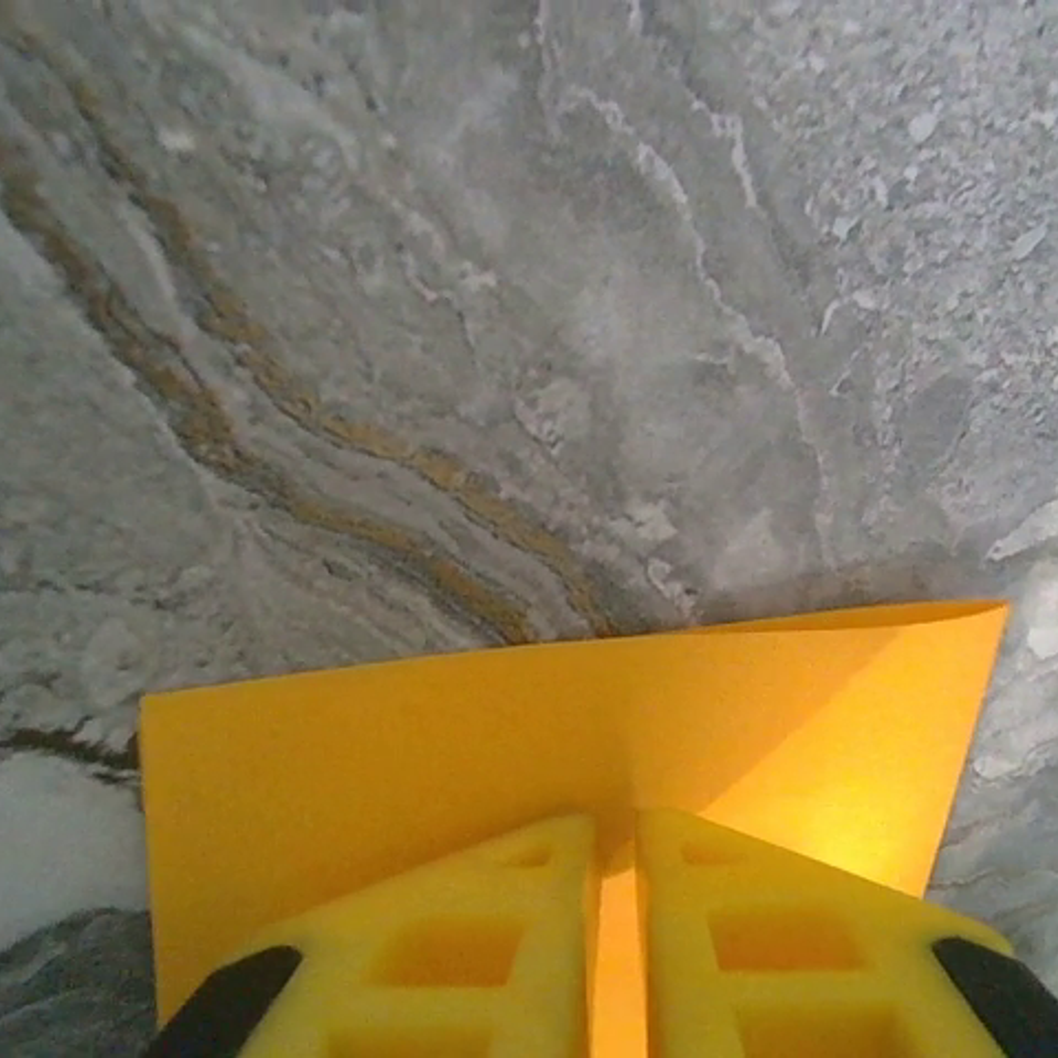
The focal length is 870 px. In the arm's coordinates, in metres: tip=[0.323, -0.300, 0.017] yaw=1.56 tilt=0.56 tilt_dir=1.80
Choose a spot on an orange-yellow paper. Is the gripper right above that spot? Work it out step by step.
Orange-yellow paper: at (814, 732)
Spot straight below the gripper: (600, 846)
Offset right in the image: about 0.028 m
Offset up in the image: about 0.007 m
Image right, in the arm's axes = (cos(yaw), sin(yaw)) = (cos(1.56), sin(1.56)) = (0.011, 1.000)
Image up, in the arm's axes = (-sin(yaw), cos(yaw)) = (-1.000, 0.011)
Move = offset right * image right + offset up * image up = 0.028 * (0.011, 1.000) + 0.007 * (-1.000, 0.011) = (-0.007, 0.028) m
Goal = tip + move = (0.323, -0.300) + (-0.007, 0.028) = (0.316, -0.272) m
Distance to move = sqrt((-0.007)^2 + 0.028^2) = 0.029 m
Lined up (within 0.02 m)? 0.029 >= 0.02, so no
